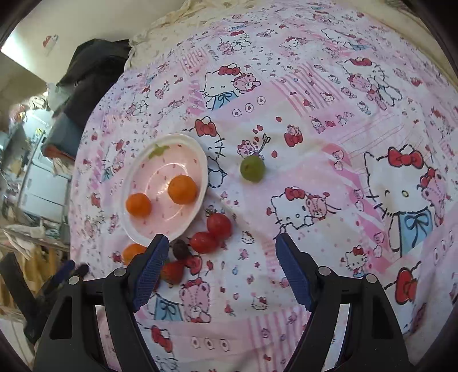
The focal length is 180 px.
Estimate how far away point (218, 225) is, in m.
0.208
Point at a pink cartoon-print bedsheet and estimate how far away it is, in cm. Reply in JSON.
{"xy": [300, 120], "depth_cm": 20.7}
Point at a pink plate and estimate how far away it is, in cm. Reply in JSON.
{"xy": [197, 148], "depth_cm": 26.6}
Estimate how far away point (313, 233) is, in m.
0.163
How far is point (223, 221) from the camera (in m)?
0.209
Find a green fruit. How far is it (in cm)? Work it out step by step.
Location: (252, 168)
Endpoints: (248, 181), (257, 155)
Span in the image = sqrt((257 - 248)^2 + (181 - 155)^2) = 28 px
Physical span ≈ 3.4 cm
Depth = focal length * physical span / span in the image = 180 * 3.4 / 28 = 21.9 cm
